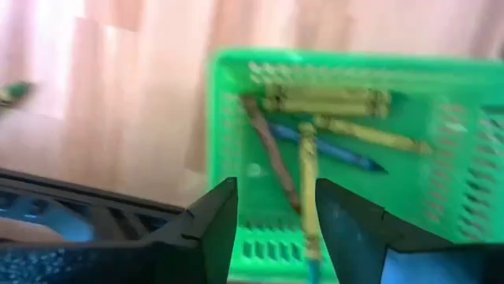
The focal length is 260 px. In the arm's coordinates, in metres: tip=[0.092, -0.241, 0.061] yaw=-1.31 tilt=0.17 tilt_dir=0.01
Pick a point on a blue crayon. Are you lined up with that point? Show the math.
Blue crayon: pixel (282, 132)
Spot straight below the gripper: (266, 158)
Gap right in the image ~ 0.009 m
Gap up in the image ~ 0.016 m
Image right, in the arm's axes = (cos(yaw), sin(yaw)) = (cos(-1.31), sin(-1.31)) = (0.258, -0.966)
Image up, in the arm's axes = (-sin(yaw), cos(yaw)) = (0.966, 0.258)
Move = gap right * image right + gap up * image up = 0.009 * (0.258, -0.966) + 0.016 * (0.966, 0.258) = (0.018, -0.005) m
New position = tip + move = (0.092, -0.241) + (0.018, -0.005) = (0.110, -0.246) m
Distance to move = sqrt(0.018**2 + (-0.005)**2) = 0.019 m
Lined up (within 0.02 m)? 0.019 < 0.02, so yes
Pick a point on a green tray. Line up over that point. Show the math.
Green tray: pixel (439, 188)
Spot straight below the gripper: (266, 158)
Gap right in the image ~ 0.112 m
Gap up in the image ~ -0.021 m
Image right, in the arm's axes = (cos(yaw), sin(yaw)) = (cos(-1.31), sin(-1.31)) = (0.258, -0.966)
Image up, in the arm's axes = (-sin(yaw), cos(yaw)) = (0.966, 0.258)
Move = gap right * image right + gap up * image up = 0.112 * (0.258, -0.966) + (-0.021) * (0.966, 0.258) = (0.009, -0.114) m
New position = tip + move = (0.092, -0.241) + (0.009, -0.114) = (0.101, -0.355) m
Distance to move = sqrt(0.009**2 + (-0.114)**2) = 0.114 m
Lined up before the move (within 0.02 m)? 0.114 >= 0.02, so no
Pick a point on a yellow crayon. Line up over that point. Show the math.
Yellow crayon: pixel (392, 140)
Spot straight below the gripper: (266, 158)
Gap right in the image ~ 0.080 m
Gap up in the image ~ 0.011 m
Image right, in the arm's axes = (cos(yaw), sin(yaw)) = (cos(-1.31), sin(-1.31)) = (0.258, -0.966)
Image up, in the arm's axes = (-sin(yaw), cos(yaw)) = (0.966, 0.258)
Move = gap right * image right + gap up * image up = 0.080 * (0.258, -0.966) + 0.011 * (0.966, 0.258) = (0.031, -0.074) m
New position = tip + move = (0.092, -0.241) + (0.031, -0.074) = (0.123, -0.315) m
Distance to move = sqrt(0.031**2 + (-0.074)**2) = 0.080 m
Lined up before the move (within 0.02 m)? 0.080 >= 0.02, so no
